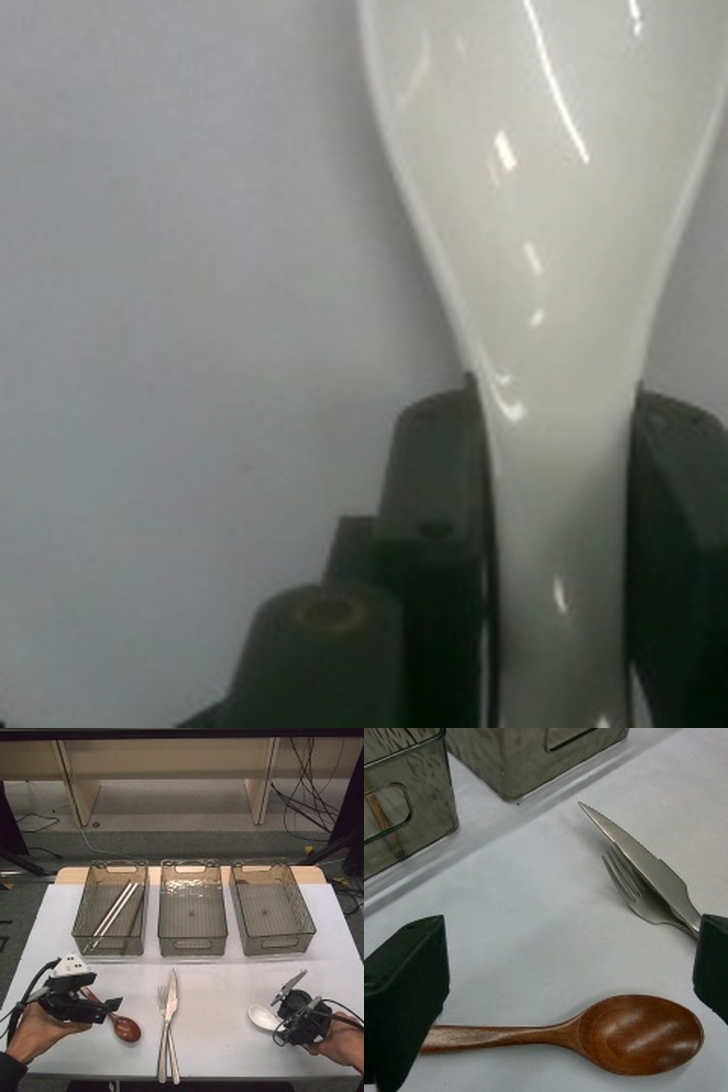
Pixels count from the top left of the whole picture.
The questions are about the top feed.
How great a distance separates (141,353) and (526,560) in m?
0.061

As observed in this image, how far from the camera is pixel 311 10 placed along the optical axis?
0.119 metres

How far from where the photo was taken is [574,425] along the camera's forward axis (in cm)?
8.6

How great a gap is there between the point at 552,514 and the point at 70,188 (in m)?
0.076

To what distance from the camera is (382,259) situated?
0.119 meters

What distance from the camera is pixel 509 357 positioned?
0.284 feet

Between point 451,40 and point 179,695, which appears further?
point 179,695

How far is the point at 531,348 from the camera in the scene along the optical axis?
0.086m

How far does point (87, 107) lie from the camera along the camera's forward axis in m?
0.123

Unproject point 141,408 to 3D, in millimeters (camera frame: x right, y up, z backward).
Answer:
(-28, -6, -123)

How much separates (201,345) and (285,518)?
0.082 feet

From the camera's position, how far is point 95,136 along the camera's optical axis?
0.123 m

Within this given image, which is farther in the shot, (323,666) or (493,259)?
(493,259)

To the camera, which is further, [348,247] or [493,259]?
[348,247]

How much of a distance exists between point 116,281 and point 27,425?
0.87 inches

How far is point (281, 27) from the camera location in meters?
0.119

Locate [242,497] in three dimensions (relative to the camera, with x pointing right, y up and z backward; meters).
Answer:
(-0.015, -0.018, -0.122)
